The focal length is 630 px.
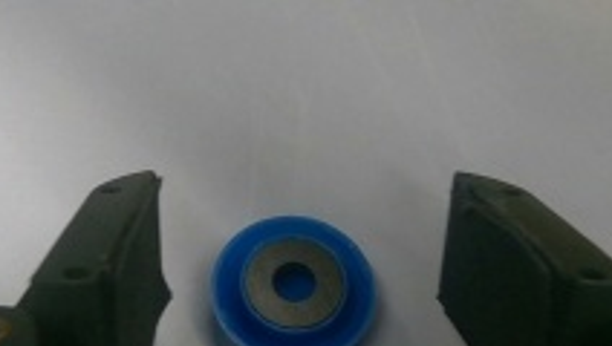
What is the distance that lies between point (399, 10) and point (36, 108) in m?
0.093

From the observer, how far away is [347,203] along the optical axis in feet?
0.432

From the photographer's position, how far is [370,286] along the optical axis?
113 millimetres

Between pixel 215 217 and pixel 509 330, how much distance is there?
0.212ft

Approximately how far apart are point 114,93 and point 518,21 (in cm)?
10.3

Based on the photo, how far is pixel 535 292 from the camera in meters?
0.076

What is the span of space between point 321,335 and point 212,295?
0.021m

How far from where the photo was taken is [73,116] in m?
0.139

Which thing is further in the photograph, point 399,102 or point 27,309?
point 399,102

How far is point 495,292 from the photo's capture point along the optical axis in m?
0.086

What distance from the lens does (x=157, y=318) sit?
10.7 centimetres

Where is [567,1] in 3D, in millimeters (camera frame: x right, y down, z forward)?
(68, -45, 172)

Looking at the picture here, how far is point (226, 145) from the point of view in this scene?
0.452 feet

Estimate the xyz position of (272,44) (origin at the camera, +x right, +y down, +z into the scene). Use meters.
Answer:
(-0.008, -0.031, 0.156)

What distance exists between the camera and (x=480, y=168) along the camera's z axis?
13.9 cm

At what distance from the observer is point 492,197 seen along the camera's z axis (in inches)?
3.61

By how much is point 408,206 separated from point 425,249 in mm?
10

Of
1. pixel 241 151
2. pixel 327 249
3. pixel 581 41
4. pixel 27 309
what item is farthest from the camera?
pixel 581 41

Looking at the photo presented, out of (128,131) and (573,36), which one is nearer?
(128,131)

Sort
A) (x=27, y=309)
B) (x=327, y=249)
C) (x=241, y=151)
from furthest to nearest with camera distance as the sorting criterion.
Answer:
(x=241, y=151)
(x=327, y=249)
(x=27, y=309)

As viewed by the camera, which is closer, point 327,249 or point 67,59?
point 327,249

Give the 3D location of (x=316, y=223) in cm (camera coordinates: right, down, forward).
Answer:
(0.2, 1.0, 11.9)

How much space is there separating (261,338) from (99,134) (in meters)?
0.061
